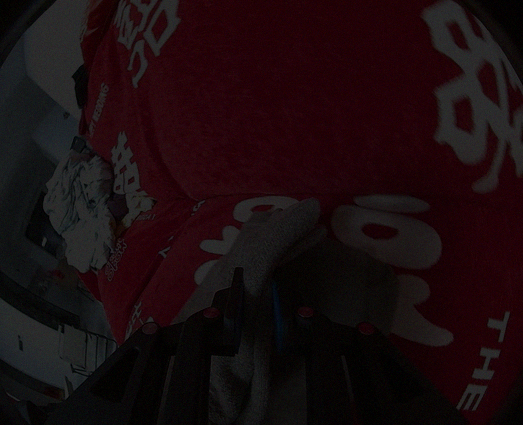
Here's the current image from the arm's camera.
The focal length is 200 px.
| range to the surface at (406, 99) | 9.5 cm |
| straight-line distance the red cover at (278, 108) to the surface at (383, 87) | 9.9 cm |
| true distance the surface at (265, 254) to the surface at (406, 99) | 15.2 cm |
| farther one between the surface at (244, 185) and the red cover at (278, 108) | The surface at (244, 185) |
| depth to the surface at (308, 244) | 13.1 cm |
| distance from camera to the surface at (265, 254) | 11.2 cm |
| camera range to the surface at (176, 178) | 44.1 cm |
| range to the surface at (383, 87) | 10.0 cm |
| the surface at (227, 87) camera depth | 17.6 cm |
